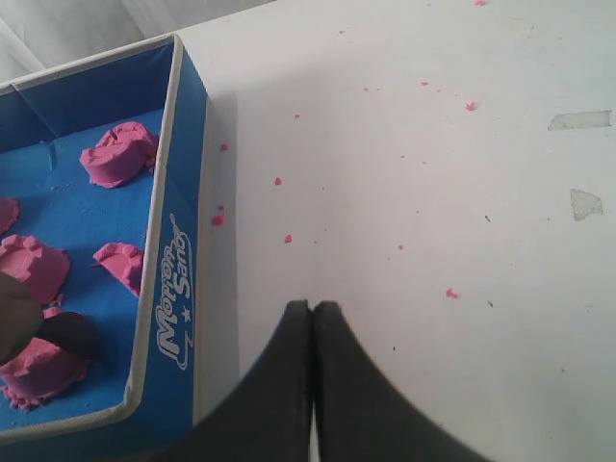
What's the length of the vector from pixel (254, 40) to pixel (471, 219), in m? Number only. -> 0.404
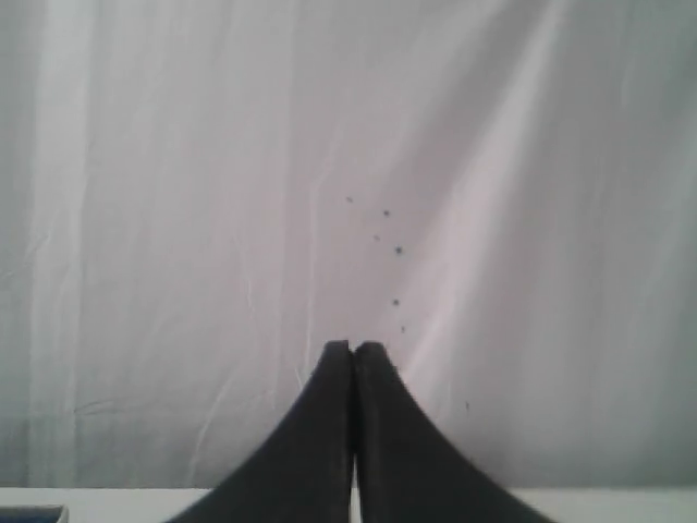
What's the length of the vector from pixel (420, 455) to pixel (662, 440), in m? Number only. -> 0.847
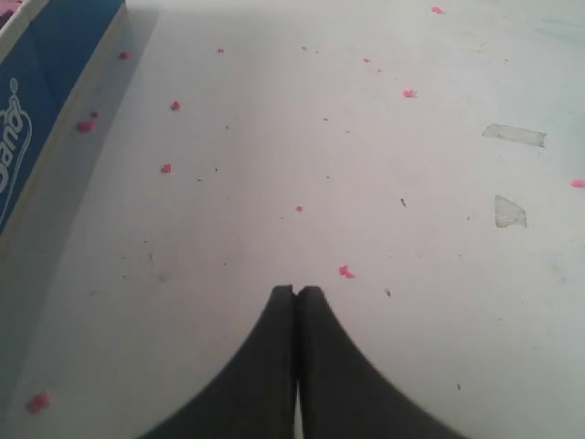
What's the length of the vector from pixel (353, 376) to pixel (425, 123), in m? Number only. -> 0.330
